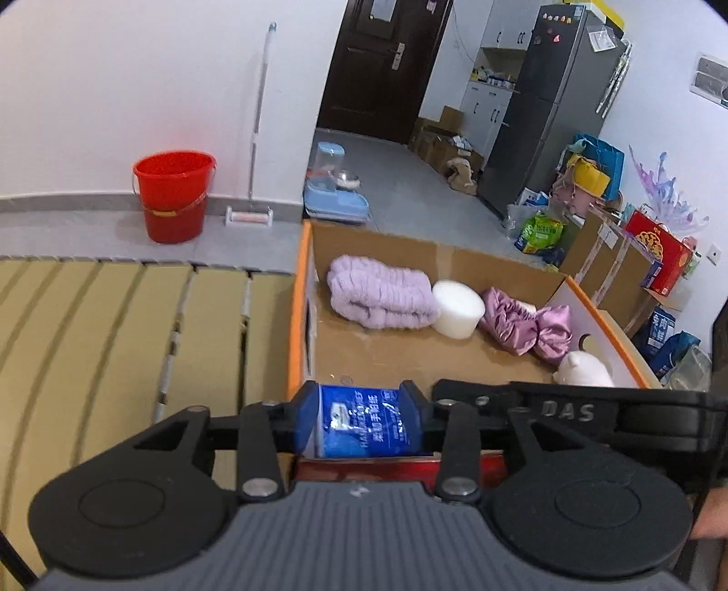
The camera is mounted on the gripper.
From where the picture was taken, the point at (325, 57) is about 100 cm away.
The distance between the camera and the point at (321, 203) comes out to 141 cm.
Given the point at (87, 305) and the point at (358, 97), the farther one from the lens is the point at (358, 97).
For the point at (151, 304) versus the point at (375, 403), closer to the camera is the point at (375, 403).
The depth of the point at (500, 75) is 253 cm.
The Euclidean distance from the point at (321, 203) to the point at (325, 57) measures 63 cm.
